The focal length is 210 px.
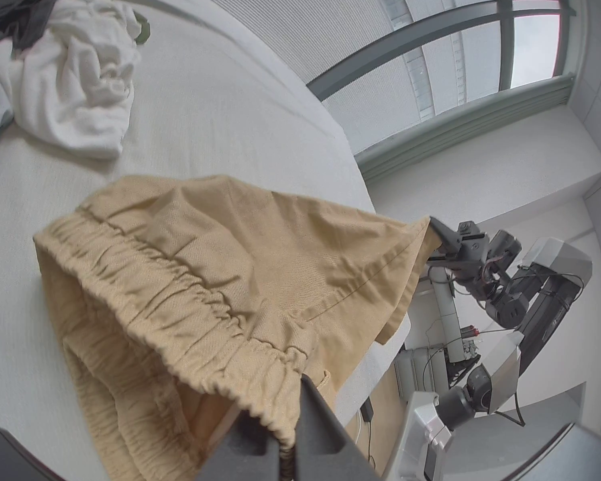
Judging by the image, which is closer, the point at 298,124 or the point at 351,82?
the point at 298,124

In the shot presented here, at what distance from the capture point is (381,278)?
23.5 cm

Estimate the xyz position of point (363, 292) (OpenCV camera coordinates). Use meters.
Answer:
(0.074, 0.059, 0.233)

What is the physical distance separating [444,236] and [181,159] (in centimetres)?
35.5

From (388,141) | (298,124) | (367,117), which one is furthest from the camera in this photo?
(388,141)

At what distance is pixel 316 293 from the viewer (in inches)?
8.61

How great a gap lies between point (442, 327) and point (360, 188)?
6.978 ft

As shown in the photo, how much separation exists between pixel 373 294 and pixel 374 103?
167.0 centimetres

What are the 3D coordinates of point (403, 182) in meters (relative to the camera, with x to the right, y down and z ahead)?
(1.027, -0.596, 1.976)

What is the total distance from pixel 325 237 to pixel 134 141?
230mm

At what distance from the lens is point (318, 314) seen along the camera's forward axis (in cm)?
20.9

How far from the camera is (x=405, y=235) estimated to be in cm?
25.4

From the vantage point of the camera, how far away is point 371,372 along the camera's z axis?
0.41 m

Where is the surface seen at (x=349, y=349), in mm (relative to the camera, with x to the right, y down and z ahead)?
(52, 110, 195)

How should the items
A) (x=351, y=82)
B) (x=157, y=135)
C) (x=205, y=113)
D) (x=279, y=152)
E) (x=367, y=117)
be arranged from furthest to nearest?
(x=367, y=117)
(x=351, y=82)
(x=279, y=152)
(x=205, y=113)
(x=157, y=135)

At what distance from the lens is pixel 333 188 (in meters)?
0.59

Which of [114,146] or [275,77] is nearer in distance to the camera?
[114,146]

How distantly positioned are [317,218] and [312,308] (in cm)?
10.7

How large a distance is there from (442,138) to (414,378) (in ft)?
7.91

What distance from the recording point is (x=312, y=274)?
0.23m

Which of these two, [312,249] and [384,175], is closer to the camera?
[312,249]

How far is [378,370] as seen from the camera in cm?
45.2

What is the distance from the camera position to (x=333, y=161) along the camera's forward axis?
2.440ft
